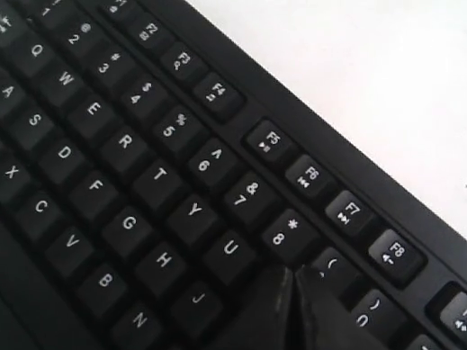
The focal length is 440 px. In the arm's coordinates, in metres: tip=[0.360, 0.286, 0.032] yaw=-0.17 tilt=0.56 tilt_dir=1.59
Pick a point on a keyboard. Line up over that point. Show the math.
Keyboard: at (126, 180)
Spot straight below the gripper: (299, 315)
Gap right in the picture ≈ -0.064 m
Gap up in the picture ≈ 0.047 m
Picture right, in the arm's axes = (cos(yaw), sin(yaw)) = (cos(-0.17), sin(-0.17)) = (0.986, -0.169)
Picture up, in the arm's axes = (-sin(yaw), cos(yaw)) = (0.169, 0.986)
Move = gap right × picture right + gap up × picture up = -0.064 × (0.986, -0.169) + 0.047 × (0.169, 0.986) = (-0.055, 0.057) m
Goal = tip + move = (0.360, 0.286) + (-0.055, 0.057) = (0.305, 0.343) m
Length of the move = √((-0.055)² + 0.057²) = 0.079 m
Lined up already (within 0.02 m)? 0.079 ≥ 0.02, so no
